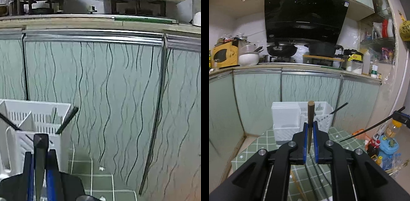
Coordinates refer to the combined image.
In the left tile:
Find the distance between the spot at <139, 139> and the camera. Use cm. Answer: 72.9 centimetres
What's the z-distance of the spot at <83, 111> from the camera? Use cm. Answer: 74.4 centimetres
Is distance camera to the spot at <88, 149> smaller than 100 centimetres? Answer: Yes
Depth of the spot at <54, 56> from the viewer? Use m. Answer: 0.700 metres
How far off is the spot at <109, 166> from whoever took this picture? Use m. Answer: 0.796 metres
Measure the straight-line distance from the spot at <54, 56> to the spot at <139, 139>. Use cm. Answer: 37.6 centimetres
